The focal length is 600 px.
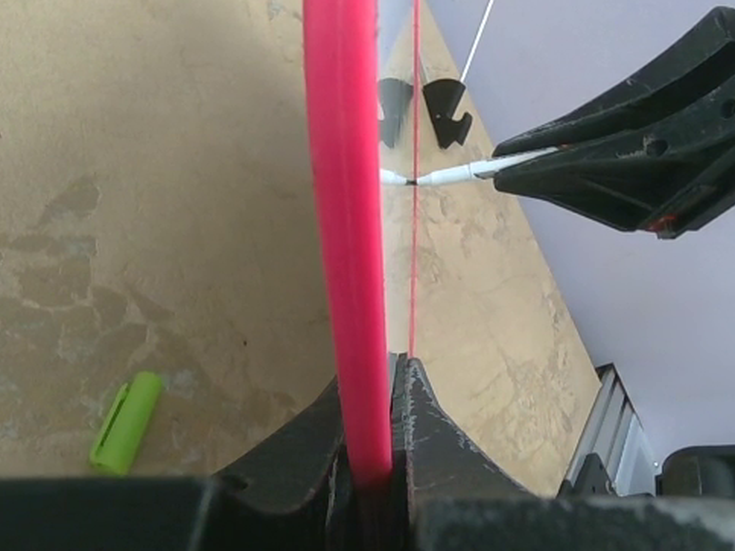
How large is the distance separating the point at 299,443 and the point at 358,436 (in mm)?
14

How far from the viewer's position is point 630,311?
71.6 centimetres

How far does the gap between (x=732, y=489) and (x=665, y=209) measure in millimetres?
261

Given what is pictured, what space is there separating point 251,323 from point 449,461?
237 mm

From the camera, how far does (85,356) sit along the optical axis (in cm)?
23.8

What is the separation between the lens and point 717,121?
0.229m

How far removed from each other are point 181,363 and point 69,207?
8.0 centimetres

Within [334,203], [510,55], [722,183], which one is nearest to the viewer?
[334,203]

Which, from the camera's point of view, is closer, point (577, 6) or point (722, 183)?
point (722, 183)

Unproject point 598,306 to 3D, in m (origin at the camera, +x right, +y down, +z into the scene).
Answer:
(0.295, 0.040, 0.734)

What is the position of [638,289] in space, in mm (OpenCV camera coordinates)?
(333, 18, 704)

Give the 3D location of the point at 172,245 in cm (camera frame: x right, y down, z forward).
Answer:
(-9.2, -1.4, 28.9)

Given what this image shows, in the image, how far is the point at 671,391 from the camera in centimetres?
71.7

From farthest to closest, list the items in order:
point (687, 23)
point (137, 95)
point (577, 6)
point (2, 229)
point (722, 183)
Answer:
point (577, 6)
point (687, 23)
point (137, 95)
point (722, 183)
point (2, 229)

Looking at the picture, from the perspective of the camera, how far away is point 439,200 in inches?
21.10

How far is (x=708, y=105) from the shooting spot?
233mm

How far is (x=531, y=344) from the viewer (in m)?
0.584

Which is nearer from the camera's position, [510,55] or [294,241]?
[294,241]

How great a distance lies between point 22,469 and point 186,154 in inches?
6.70

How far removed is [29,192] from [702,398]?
0.737 metres

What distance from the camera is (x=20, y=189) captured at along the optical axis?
243 millimetres

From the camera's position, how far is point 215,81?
356 millimetres
